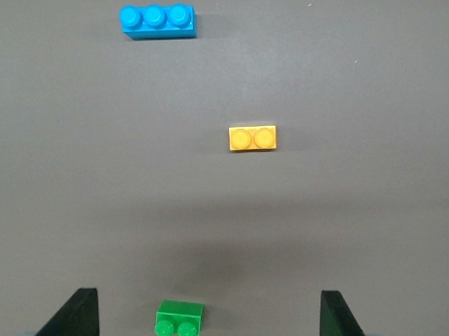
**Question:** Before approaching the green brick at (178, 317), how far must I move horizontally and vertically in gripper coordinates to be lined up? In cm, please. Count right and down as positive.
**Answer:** [-6.9, 19.6]

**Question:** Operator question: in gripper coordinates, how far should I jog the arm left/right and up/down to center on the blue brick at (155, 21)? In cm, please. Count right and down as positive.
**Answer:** [-9.2, -20.7]

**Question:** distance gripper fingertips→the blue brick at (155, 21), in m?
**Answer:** 0.407

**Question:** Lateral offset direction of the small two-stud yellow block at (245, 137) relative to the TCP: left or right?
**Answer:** right

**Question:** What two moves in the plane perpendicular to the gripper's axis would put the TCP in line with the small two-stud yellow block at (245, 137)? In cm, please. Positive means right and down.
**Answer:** [2.4, -5.7]

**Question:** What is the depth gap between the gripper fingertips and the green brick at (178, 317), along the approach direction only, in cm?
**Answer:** 34.7

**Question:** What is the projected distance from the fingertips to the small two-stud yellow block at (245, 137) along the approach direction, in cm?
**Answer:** 34.3

